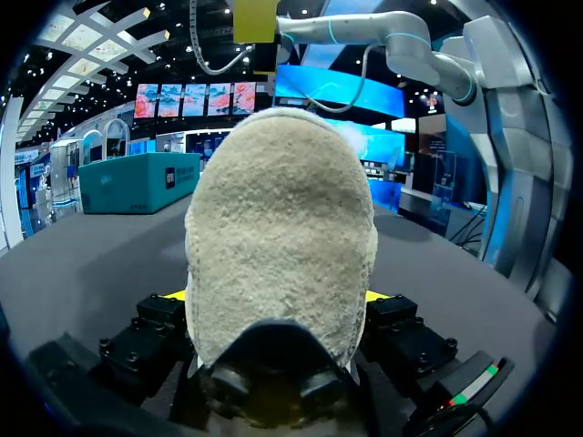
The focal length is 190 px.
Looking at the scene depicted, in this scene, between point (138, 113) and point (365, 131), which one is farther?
point (138, 113)

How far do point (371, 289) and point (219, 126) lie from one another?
5.418 meters

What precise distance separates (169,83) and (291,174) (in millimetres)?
6190

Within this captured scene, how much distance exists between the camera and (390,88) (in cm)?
212.9

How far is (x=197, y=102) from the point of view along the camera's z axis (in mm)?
4211

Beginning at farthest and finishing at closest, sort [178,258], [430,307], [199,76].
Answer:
1. [199,76]
2. [178,258]
3. [430,307]

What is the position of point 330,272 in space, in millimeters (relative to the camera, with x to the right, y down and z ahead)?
(13, 16, 55)

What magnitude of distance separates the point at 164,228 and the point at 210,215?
30.5 centimetres

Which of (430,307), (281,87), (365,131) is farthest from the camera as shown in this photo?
(365,131)

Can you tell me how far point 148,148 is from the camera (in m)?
4.220

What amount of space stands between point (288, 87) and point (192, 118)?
3687 mm

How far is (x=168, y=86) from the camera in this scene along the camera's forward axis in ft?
12.211

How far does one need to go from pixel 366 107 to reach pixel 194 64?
4.591m

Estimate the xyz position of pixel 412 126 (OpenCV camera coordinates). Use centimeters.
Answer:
(305.0, -222.1, 352.9)

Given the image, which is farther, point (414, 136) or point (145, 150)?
point (145, 150)

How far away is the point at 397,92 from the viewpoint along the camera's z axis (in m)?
2.146

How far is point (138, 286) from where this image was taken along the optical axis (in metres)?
0.141

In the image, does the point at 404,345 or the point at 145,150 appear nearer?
the point at 404,345

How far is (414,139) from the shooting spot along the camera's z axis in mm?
3641

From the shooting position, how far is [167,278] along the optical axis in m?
0.164

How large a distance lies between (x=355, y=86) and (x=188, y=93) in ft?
14.875

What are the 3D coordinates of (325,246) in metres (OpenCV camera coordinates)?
(0.012, 0.008, 0.056)

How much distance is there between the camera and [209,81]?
4064 millimetres
